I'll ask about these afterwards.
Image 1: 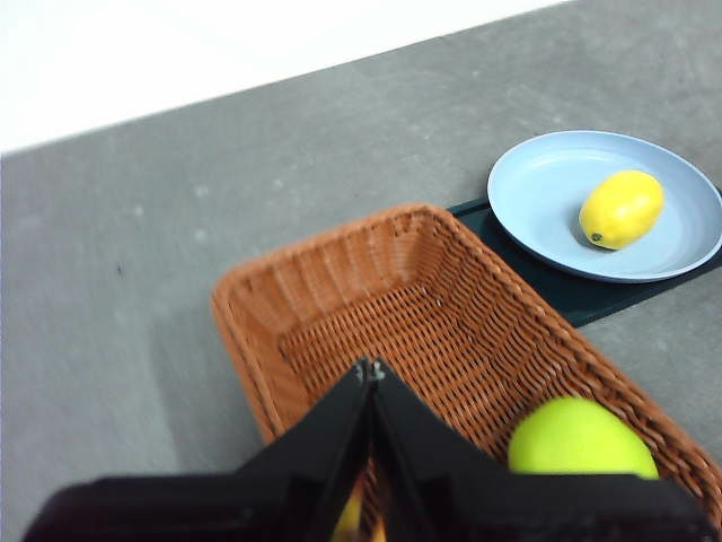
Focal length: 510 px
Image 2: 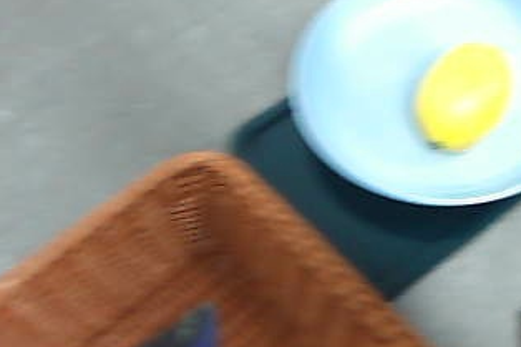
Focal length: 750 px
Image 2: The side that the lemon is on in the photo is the right.
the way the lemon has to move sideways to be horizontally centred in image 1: left.
